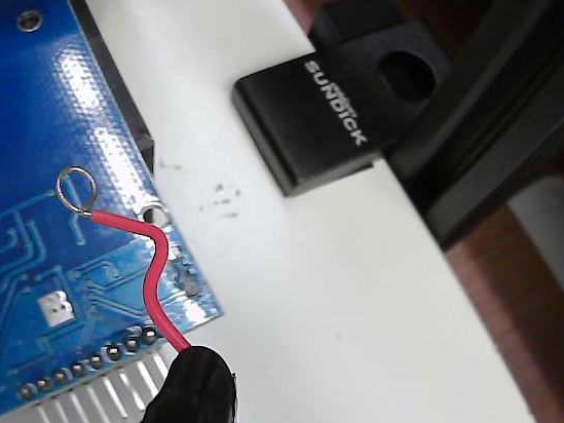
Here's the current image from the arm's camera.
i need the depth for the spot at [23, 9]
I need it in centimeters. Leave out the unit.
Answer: 18.5
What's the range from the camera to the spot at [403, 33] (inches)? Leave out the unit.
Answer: 11.0
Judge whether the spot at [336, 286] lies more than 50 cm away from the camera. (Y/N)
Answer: N.
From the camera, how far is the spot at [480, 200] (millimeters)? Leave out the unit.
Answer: 234
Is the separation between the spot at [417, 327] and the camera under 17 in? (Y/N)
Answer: Y.
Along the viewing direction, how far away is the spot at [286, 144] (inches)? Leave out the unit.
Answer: 9.7
